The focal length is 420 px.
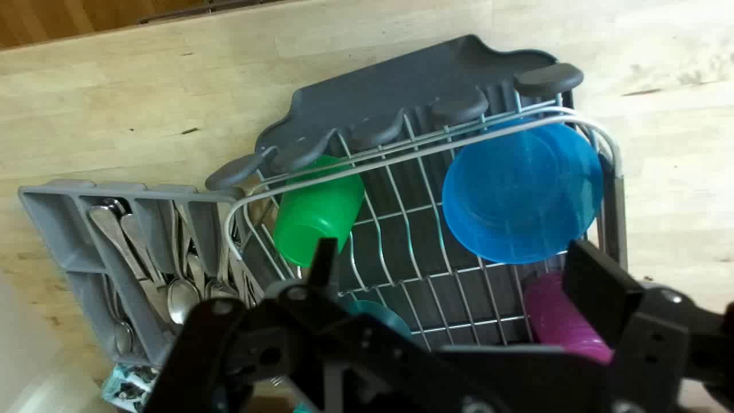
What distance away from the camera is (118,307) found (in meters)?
0.601

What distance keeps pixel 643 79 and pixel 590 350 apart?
0.243 m

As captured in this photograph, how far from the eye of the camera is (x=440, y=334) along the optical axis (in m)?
0.523

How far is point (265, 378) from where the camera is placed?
11.6 cm

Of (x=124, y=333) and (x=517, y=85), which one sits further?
(x=124, y=333)

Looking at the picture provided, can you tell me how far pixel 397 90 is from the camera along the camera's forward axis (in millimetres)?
385

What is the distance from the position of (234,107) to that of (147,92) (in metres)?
0.091

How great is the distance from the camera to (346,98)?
1.293 ft

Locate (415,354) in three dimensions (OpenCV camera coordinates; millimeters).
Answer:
(9, 30, 86)

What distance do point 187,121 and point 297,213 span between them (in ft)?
0.650

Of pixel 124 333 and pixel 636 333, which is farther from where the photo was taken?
pixel 124 333

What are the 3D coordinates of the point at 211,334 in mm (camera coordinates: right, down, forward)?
(-37, 29, 97)

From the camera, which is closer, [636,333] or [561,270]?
[636,333]

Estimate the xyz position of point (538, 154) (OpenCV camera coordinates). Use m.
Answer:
(0.148, -0.048, 0.371)

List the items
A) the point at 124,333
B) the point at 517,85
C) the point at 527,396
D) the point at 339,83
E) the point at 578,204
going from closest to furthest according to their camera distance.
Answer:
1. the point at 527,396
2. the point at 517,85
3. the point at 578,204
4. the point at 339,83
5. the point at 124,333

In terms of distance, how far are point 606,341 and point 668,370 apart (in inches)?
2.15

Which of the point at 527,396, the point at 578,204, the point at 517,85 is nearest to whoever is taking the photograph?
the point at 527,396

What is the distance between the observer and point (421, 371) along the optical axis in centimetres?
8.0

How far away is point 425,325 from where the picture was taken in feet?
1.702

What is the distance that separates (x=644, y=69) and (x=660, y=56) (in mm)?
14

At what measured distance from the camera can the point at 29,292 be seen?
24.82 inches

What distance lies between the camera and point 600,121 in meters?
0.392

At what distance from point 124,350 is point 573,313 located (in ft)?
1.992
